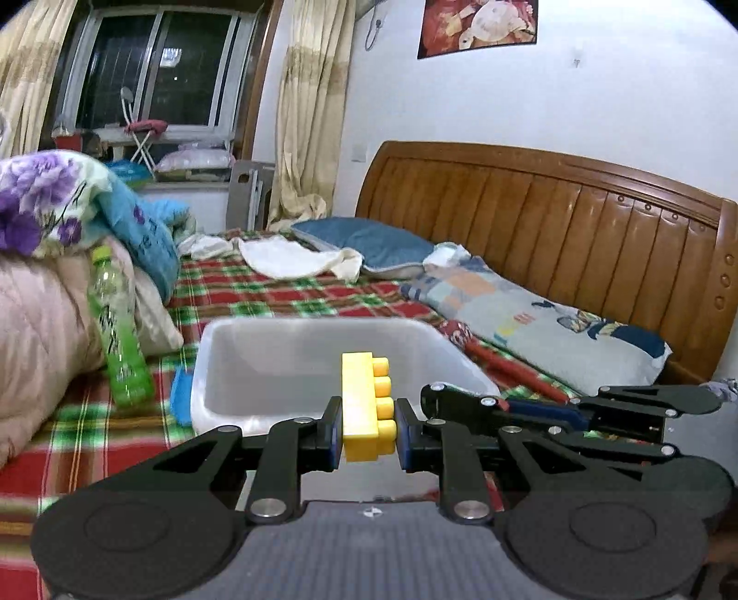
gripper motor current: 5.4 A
[request] how far is the yellow toy brick near (367, 406) from the green drink bottle near (117, 337) in real life
[centimetres] Reply in plain English.
[reply] roughly 37.8 centimeters
[request] Does the yellow toy brick near (367, 406) lie farther from the camera than the wooden headboard near (577, 231)? Yes or no?
[reply] No
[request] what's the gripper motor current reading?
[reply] The gripper motor current is 5.4 A.
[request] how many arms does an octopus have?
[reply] eight
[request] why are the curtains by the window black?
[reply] They're not, they're cream/beige.
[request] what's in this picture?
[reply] A black gripper holds a yellow toy brick in front of a white plastic bin on a bed with pillows, bedding and a bottle, with a curtained window behind.
[request] need distance point (349, 128) to the red-green plaid bedspread near (92, 439)
[centimetres] Reply in plain English.
[reply] It comes to 219.4 centimeters.
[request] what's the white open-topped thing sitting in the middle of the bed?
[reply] It's a white plastic bin.
[request] Tell me which of point (211, 63) and the red-green plaid bedspread near (92, 439) sits nearer to the lens. Reply in plain English.
[reply] The red-green plaid bedspread near (92, 439) is closer.
